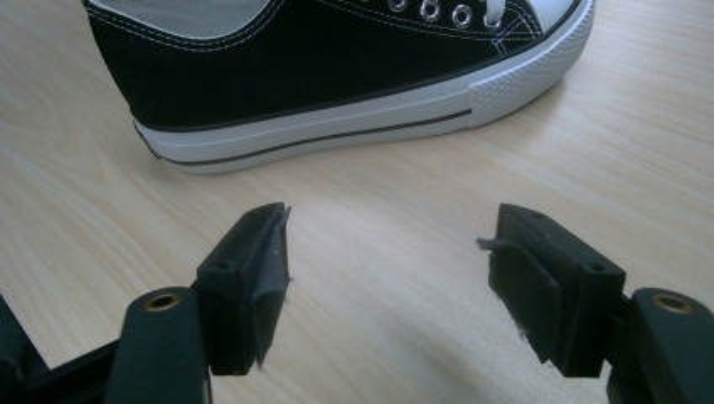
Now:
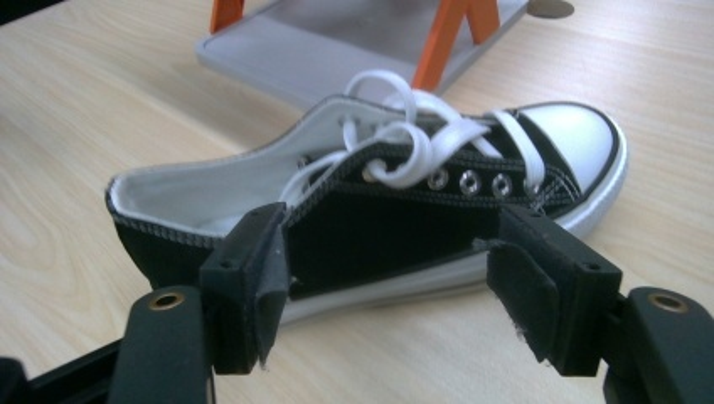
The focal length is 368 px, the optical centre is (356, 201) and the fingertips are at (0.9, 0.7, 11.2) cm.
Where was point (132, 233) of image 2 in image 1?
[105, 29]
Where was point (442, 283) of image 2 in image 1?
[405, 117]
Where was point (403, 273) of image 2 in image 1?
[365, 99]
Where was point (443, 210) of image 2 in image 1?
[404, 34]
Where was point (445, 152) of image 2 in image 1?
out of view
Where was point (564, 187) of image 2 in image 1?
[526, 25]
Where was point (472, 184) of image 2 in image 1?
[432, 10]
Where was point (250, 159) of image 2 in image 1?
out of view
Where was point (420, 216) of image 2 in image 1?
[380, 37]
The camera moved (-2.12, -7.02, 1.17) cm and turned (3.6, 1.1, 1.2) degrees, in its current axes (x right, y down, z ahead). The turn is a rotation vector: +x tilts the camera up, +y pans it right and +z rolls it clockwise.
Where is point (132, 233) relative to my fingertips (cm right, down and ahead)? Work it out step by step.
Same point in image 1: (105, 29)
Lens distortion: small
With the camera's turn undone = (105, 29) rotated by (-3.6, -1.1, -1.2) degrees = (98, 60)
Parallax in y = 60 - 233 = -173 px
Pixels from centre = 60 - 201 = -141 px
Depth = (focal length × move down - pixels from centre × move ahead) / parallax = (368 × (-7.02) - (-141) × 1.17) / (-173) = (-2583.36 - (-164.97)) / (-173) = -2418.39 / (-173) = 14.0 cm
Right of the camera = (x - centre x) × depth / focal length = (132 - 356) × 14.0 / 368 = -8.5 cm
Down from the camera = (y - centre y) × depth / focal length = (233 - 201) × 14.0 / 368 = 1.2 cm
Offset = (right, down, depth) - fingertips = (-8.5, 1.2, 14.0) - (0.9, 0.7, 11.2) = (-9.4, 0.5, 2.8) cm
Would closing now pinch that exact spot? no
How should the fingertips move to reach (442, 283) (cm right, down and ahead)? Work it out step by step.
Same point in image 1: (405, 117)
Lens distortion: small
With the camera's turn undone = (405, 117) rotated by (-3.6, -1.1, -1.2) degrees = (396, 140)
Parallax in y = 140 - 283 = -143 px
Pixels from centre = 140 - 201 = -61 px
Depth = (focal length × move down - pixels from centre × move ahead) / parallax = (368 × (-7.02) - (-61) × 1.17) / (-143) = (-2583.36 - (-71.37)) / (-143) = -2511.99 / (-143) = 17.6 cm
Right of the camera = (x - centre x) × depth / focal length = (442 - 356) × 17.6 / 368 = 4.1 cm
Down from the camera = (y - centre y) × depth / focal length = (283 - 201) × 17.6 / 368 = 3.9 cm
Offset = (right, down, depth) - fingertips = (4.1, 3.9, 17.6) - (0.9, 0.7, 11.2) = (3.2, 3.2, 6.4) cm
Would closing now pinch that exact spot? no
